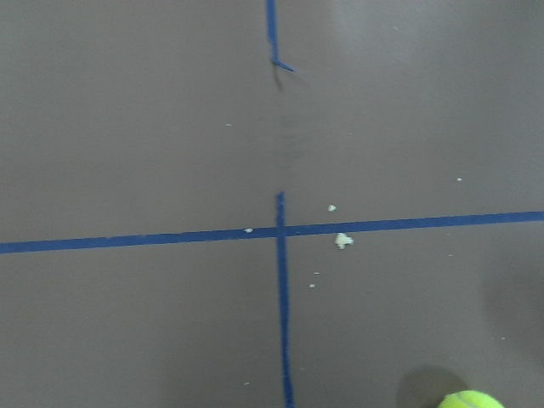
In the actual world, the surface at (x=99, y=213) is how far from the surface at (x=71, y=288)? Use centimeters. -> Estimated: 7.5 cm.
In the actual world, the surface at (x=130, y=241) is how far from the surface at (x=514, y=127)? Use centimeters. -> Estimated: 41.5 cm.
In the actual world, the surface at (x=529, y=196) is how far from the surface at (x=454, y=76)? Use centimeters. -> Estimated: 14.9 cm.
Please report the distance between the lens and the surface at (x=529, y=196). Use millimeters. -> Estimated at 411 mm.
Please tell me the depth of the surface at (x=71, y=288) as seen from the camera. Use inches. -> Roughly 14.8 in from the viewpoint.
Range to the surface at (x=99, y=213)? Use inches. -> Roughly 15.2 in.
